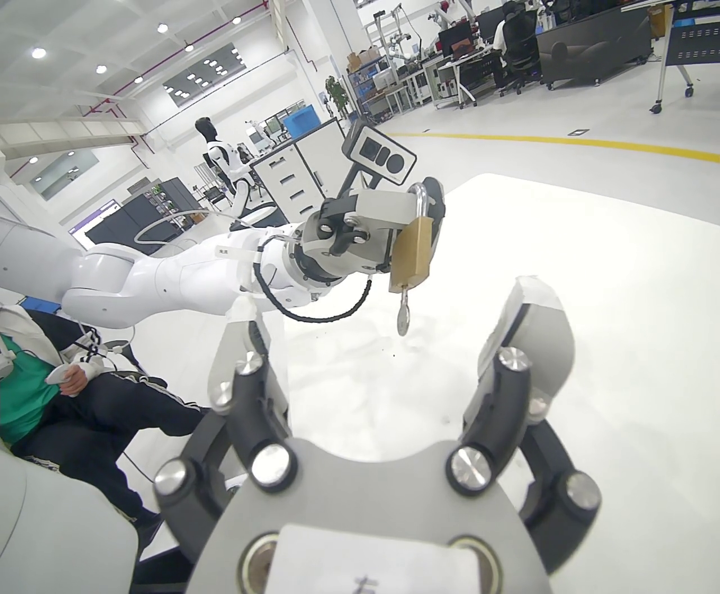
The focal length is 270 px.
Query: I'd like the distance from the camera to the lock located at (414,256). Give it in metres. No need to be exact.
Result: about 0.16 metres
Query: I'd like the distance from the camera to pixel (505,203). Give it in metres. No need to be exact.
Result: about 0.53 metres
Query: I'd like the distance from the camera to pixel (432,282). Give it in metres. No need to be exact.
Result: about 0.46 metres
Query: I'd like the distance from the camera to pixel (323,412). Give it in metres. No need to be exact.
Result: about 0.37 metres
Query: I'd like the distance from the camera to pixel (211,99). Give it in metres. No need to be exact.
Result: about 5.19 metres
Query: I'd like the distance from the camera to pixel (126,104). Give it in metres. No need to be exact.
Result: about 4.93 metres
